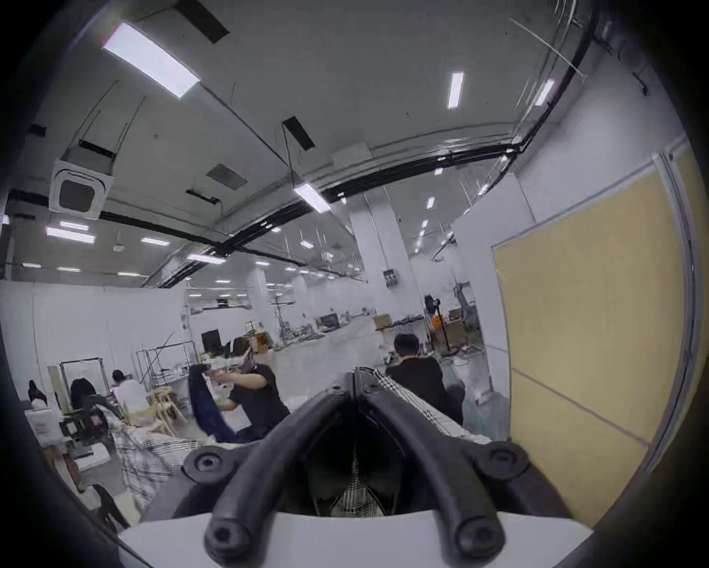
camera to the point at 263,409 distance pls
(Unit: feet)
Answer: 4.3 ft, roughly.
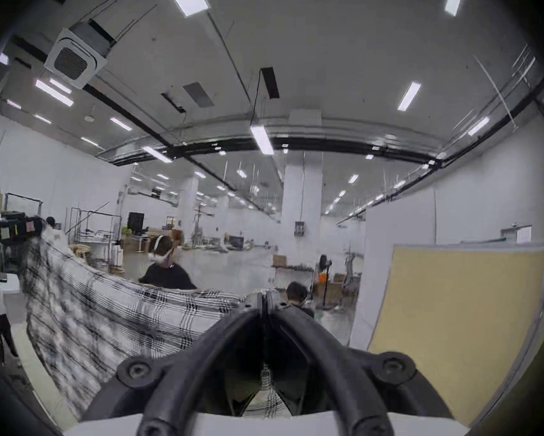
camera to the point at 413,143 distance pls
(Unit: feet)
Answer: 12.1 ft, roughly.
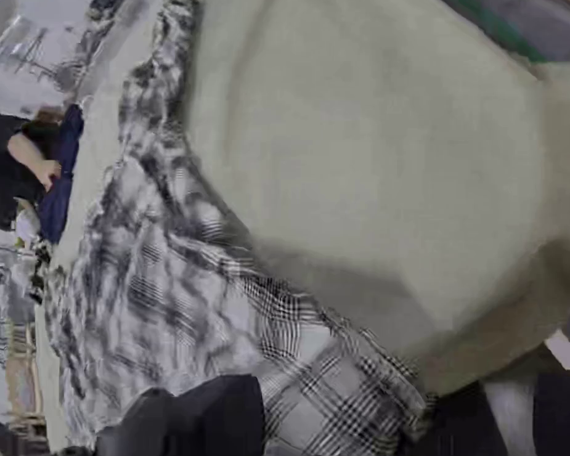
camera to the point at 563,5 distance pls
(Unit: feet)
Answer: 1.5 ft, roughly.
